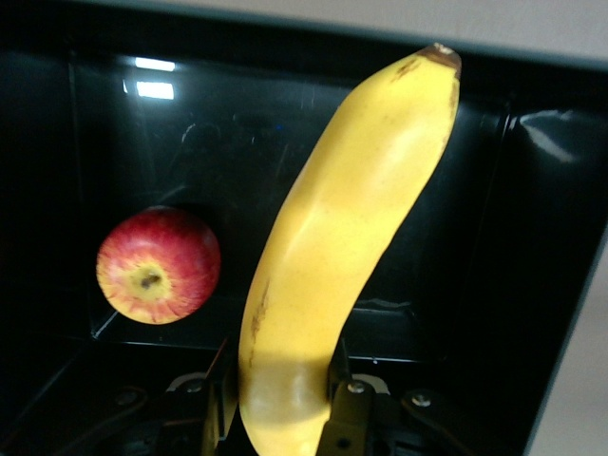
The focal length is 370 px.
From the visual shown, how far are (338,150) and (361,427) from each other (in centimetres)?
7.7

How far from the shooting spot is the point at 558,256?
20.9 centimetres

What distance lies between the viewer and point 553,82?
0.19 m

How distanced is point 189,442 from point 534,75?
0.711ft

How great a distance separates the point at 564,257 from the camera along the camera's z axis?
8.05 inches

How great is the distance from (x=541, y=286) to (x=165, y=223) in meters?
0.23

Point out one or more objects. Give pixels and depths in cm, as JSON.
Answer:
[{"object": "red-and-yellow apple", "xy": [160, 265], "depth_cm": 21.3}, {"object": "box walls", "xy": [475, 237], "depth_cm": 28.7}, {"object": "banana", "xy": [343, 257], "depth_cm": 11.6}]

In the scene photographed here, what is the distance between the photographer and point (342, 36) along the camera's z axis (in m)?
0.15

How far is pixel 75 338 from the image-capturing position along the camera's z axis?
0.28 meters

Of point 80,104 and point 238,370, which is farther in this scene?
point 80,104

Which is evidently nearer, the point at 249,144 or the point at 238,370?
the point at 238,370

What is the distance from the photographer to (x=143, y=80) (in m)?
0.24

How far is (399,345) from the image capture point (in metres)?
0.31

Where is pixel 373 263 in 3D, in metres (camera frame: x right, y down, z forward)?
(0.022, 0.011, 0.123)

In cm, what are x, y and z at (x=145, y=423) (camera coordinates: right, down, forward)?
(-4.7, 5.6, 10.7)

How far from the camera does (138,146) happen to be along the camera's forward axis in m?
0.26

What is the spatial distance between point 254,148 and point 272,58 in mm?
64

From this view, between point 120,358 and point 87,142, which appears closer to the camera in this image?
point 87,142
